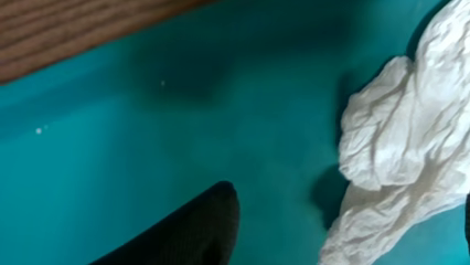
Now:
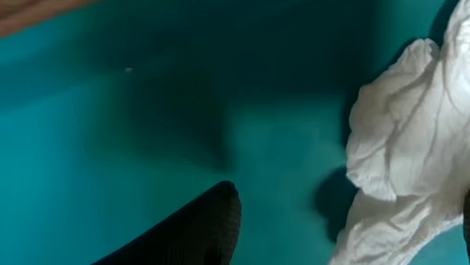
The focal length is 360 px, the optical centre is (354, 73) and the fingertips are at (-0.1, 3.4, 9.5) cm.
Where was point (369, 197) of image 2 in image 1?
[358, 187]
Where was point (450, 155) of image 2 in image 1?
[423, 150]
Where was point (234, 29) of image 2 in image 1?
[248, 49]
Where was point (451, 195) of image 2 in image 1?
[427, 185]
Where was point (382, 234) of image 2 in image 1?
[369, 219]
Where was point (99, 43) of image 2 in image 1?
[144, 61]
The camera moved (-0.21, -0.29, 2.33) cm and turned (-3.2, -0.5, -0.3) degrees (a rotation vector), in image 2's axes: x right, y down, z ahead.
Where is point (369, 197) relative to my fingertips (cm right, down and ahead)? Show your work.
Match in image 1: (358, 187)
Lens distortion: small
Corrected for the turn = (358, 187) rotated by (3.2, 0.5, 0.3) degrees = (361, 165)
Disparity in y = 165 - 197 = -32 px
Pixels from centre = 165 - 73 = 92 px
Depth = (focal length * move down - pixels from centre * move ahead) / disparity = (360 * (-0.29) - 92 * 2.33) / (-32) = (-104.4 - 214.36) / (-32) = -318.76 / (-32) = 10.0 cm
Right of the camera = (x - centre x) * depth / focal length = (369 - 354) * 10.0 / 360 = 0.4 cm
Down from the camera = (y - centre y) * depth / focal length = (197 - 73) * 10.0 / 360 = 3.4 cm
Offset = (right, down, depth) - fingertips = (0.4, 3.4, 10.0) - (-0.1, 3.4, 9.5) = (0.5, 0.0, 0.5) cm
Between the fingers? yes
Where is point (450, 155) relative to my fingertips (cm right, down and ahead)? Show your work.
Match in image 1: (423, 150)
Lens distortion: small
Corrected for the turn = (423, 150) rotated by (3.2, 0.5, 0.3) degrees = (425, 130)
Disparity in x = 425 - 450 = -25 px
Pixels from centre = 425 - 354 = 71 px
Depth = (focal length * move right - pixels from centre * move ahead) / disparity = (360 * (-0.21) - 71 * 2.33) / (-25) = (-75.6 - 165.43) / (-25) = -241.03 / (-25) = 9.6 cm
Right of the camera = (x - centre x) * depth / focal length = (450 - 354) * 9.6 / 360 = 2.6 cm
Down from the camera = (y - centre y) * depth / focal length = (155 - 73) * 9.6 / 360 = 2.2 cm
Offset = (right, down, depth) - fingertips = (2.6, 2.2, 9.6) - (-0.1, 3.4, 9.5) = (2.7, -1.2, 0.1) cm
Between the fingers? maybe
